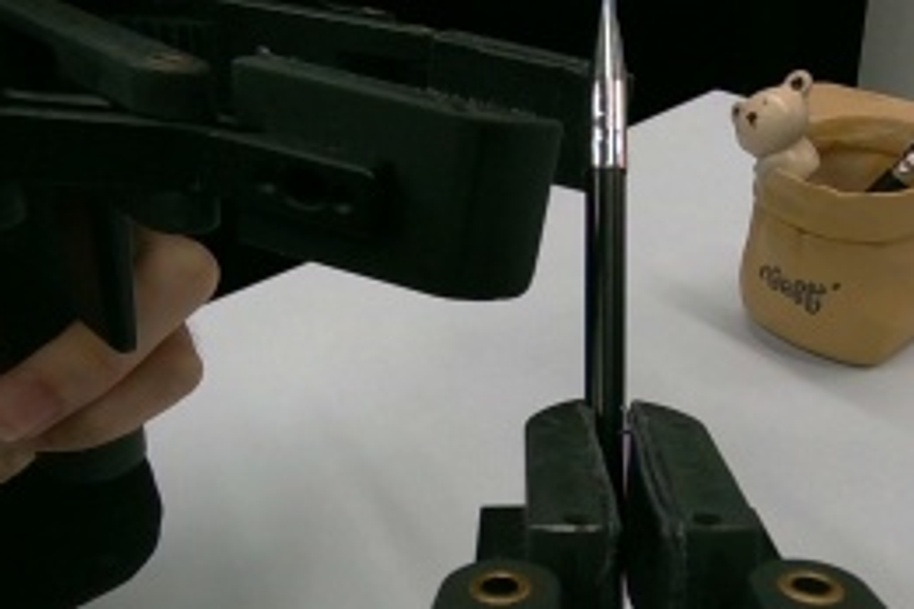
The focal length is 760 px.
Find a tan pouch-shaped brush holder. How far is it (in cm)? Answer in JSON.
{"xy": [849, 250], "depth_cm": 27.9}
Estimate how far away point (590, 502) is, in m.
0.079
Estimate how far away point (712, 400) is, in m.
0.312
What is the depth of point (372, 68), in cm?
15.2
